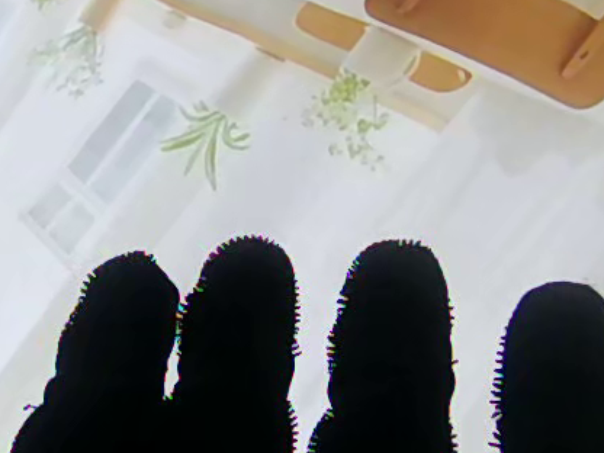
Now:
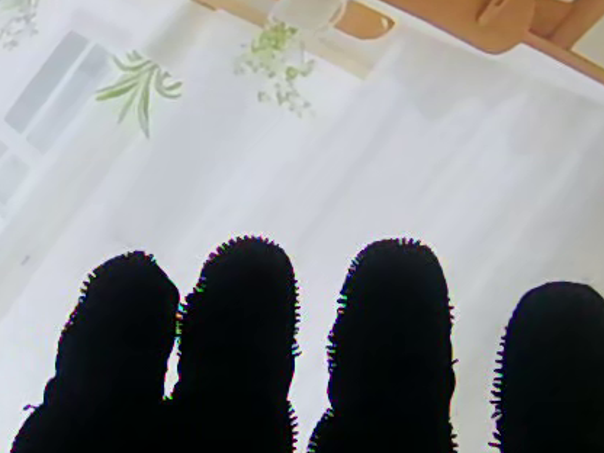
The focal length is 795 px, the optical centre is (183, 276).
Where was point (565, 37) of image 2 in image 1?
out of view
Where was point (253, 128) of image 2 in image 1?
[323, 181]
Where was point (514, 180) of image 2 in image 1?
[603, 241]
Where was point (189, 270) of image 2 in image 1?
hidden
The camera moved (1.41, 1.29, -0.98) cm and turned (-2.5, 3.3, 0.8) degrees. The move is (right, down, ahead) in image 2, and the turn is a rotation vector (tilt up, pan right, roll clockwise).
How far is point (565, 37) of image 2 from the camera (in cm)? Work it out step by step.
Match in image 1: out of view, so can't triangulate
Depth ≈ 45.0 cm
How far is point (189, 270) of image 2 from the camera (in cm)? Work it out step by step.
Match in image 1: hidden, so can't triangulate
Depth ≈ 51.7 cm
